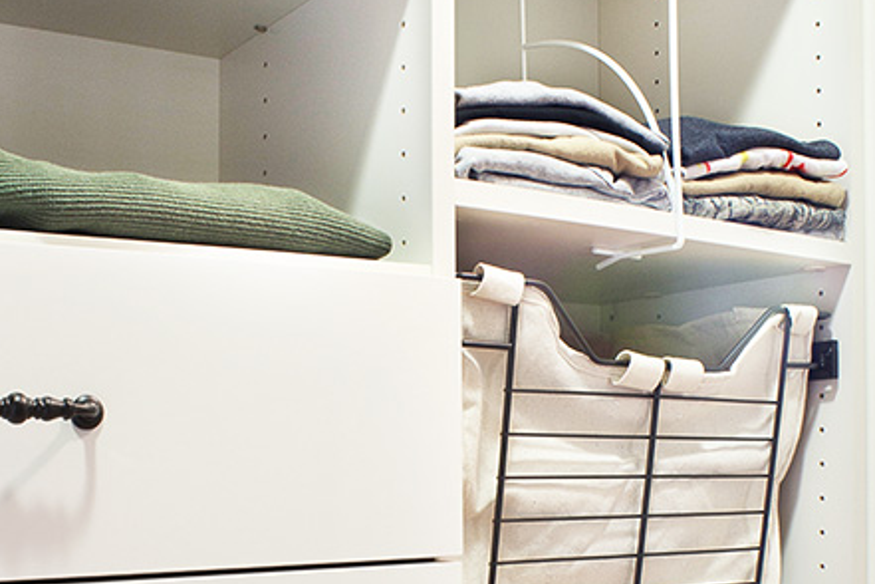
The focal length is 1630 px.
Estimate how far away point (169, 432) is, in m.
1.441
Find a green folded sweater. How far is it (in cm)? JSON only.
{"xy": [161, 207], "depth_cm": 146.6}
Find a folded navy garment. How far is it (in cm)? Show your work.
Location: (741, 140)
Edges: (661, 130), (840, 151)
Apparent size = sqrt((840 - 661)**2 + (151 - 130)**2) = 180 px
Actual size ~ 21.8 cm
Depth = focal length * actual size / apparent size = 1630 * 21.8 / 180 = 197.4 cm
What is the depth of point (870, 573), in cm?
206.2
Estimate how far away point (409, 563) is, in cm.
158.1
